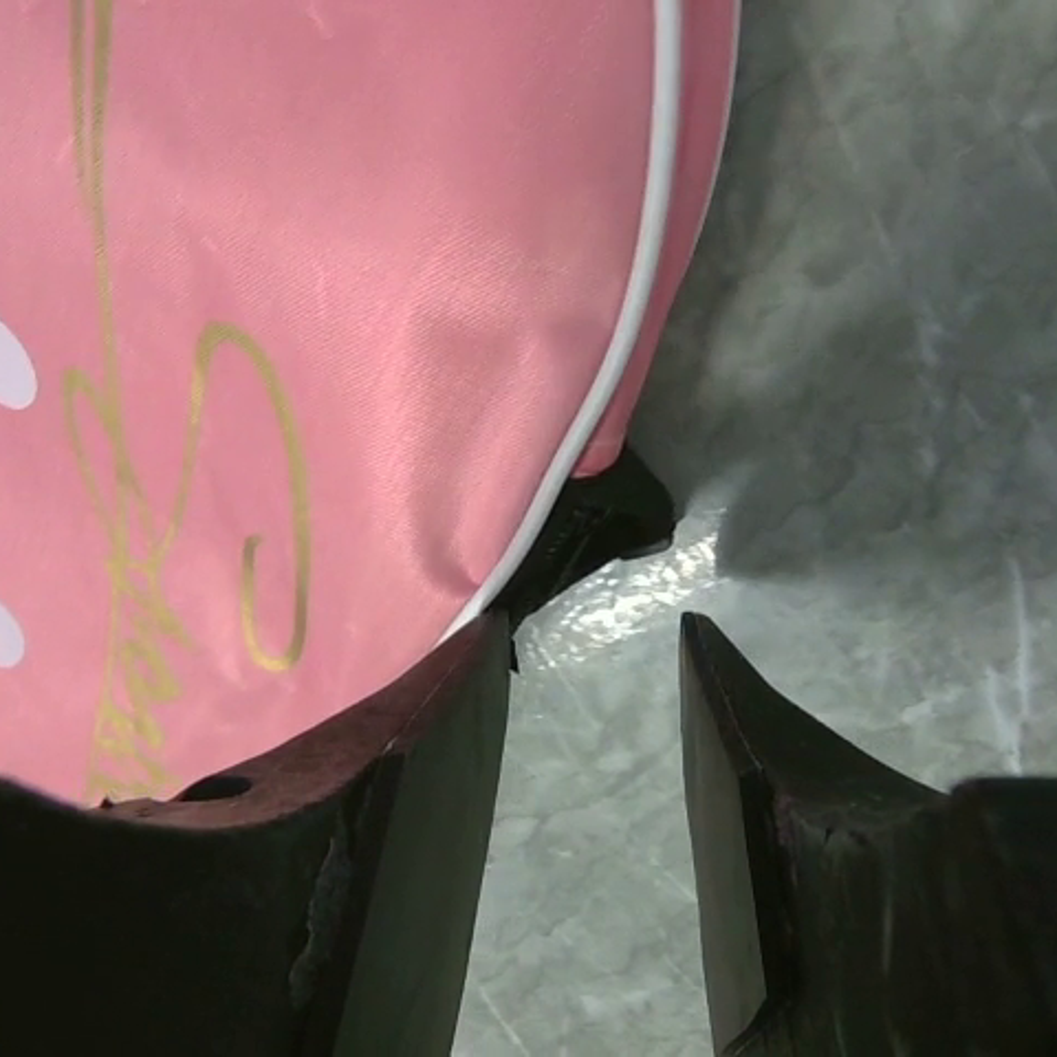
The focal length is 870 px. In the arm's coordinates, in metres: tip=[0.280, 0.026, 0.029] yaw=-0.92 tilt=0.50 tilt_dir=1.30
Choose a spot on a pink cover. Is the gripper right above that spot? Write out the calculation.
Pink cover: pixel (265, 276)
Where the gripper would land: (630, 573)
Gap right in the picture: about -0.062 m
Gap up in the picture: about 0.054 m
Picture right, in the arm's axes = (cos(yaw), sin(yaw)) = (cos(-0.92), sin(-0.92)) = (0.606, -0.796)
Picture up, in the arm's axes = (-sin(yaw), cos(yaw)) = (0.796, 0.606)
Move = gap right * picture right + gap up * picture up = -0.062 * (0.606, -0.796) + 0.054 * (0.796, 0.606) = (0.005, 0.082) m
New position = tip + move = (0.280, 0.026) + (0.005, 0.082) = (0.285, 0.108) m
Distance to move = sqrt(0.005^2 + 0.082^2) = 0.082 m
Lined up (within 0.02 m)? 0.082 >= 0.02, so no
